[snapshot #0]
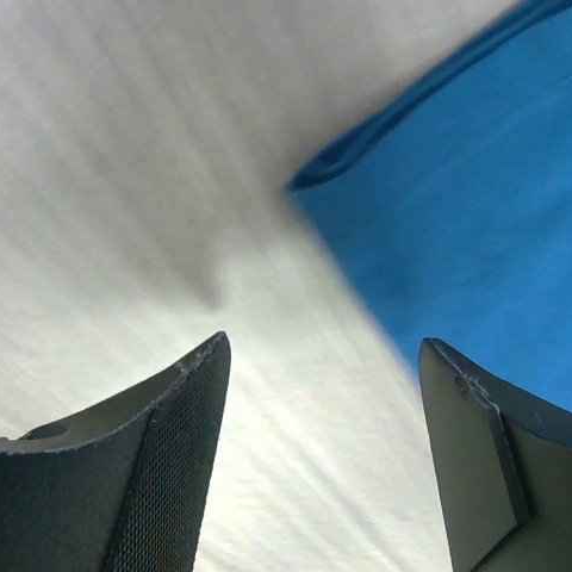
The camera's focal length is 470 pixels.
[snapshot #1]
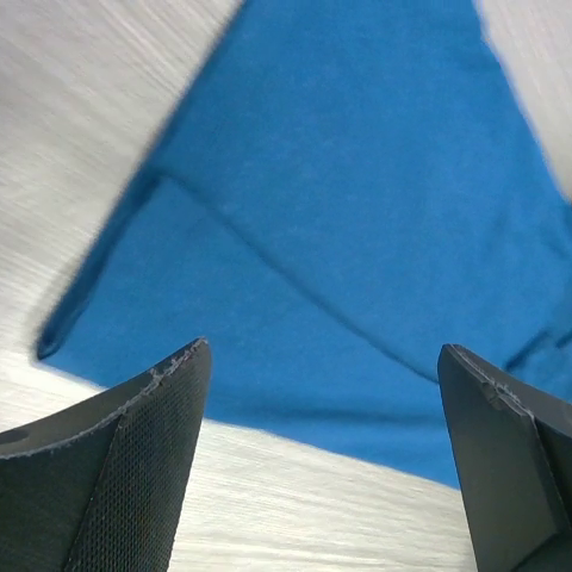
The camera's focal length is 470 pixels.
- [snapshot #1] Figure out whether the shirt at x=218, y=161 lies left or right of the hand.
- Left
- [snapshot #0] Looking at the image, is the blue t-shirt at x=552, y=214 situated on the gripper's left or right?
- Right
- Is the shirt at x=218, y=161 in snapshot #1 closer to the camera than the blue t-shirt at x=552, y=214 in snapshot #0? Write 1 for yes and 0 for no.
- 0
